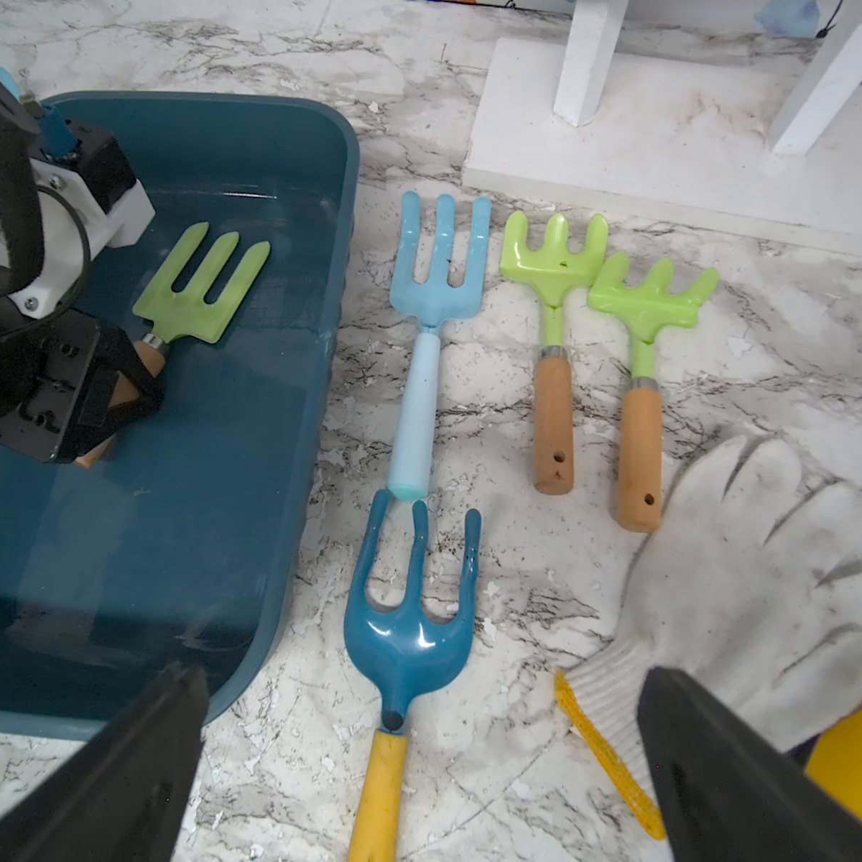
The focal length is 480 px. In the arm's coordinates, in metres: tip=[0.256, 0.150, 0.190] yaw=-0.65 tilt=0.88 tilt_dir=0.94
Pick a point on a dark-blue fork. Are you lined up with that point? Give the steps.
Dark-blue fork: pixel (406, 635)
Where the gripper would land, going straight down: (419, 676)
Gap right in the image ~ -0.007 m
Gap up in the image ~ 0.019 m
Image right, in the arm's axes = (cos(yaw), sin(yaw)) = (cos(-0.65), sin(-0.65)) = (0.796, -0.605)
Image up, in the arm's axes = (-sin(yaw), cos(yaw)) = (0.605, 0.796)
Move = gap right * image right + gap up * image up = -0.007 * (0.796, -0.605) + 0.019 * (0.605, 0.796) = (0.006, 0.019) m
Goal = tip + move = (0.256, 0.150) + (0.006, 0.019) = (0.262, 0.169) m
Distance to move = sqrt(0.006**2 + 0.019**2) = 0.01992 m
Lined up (within 0.02 m)? 0.01992 < 0.02, so yes
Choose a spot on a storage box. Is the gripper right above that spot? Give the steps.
Storage box: pixel (52, 568)
Where the gripper would land, going straight down: (419, 676)
Gap right in the image ~ -0.215 m
Gap up in the image ~ 0.049 m
Image right, in the arm's axes = (cos(yaw), sin(yaw)) = (cos(-0.65), sin(-0.65)) = (0.796, -0.605)
Image up, in the arm's axes = (-sin(yaw), cos(yaw)) = (0.605, 0.796)
Move = gap right * image right + gap up * image up = -0.215 * (0.796, -0.605) + 0.049 * (0.605, 0.796) = (-0.141, 0.169) m
Goal = tip + move = (0.256, 0.150) + (-0.141, 0.169) = (0.115, 0.319) m
Distance to move = sqrt((-0.141)**2 + 0.169**2) = 0.220 m
Lined up (within 0.02 m)? 0.220 >= 0.02, so no
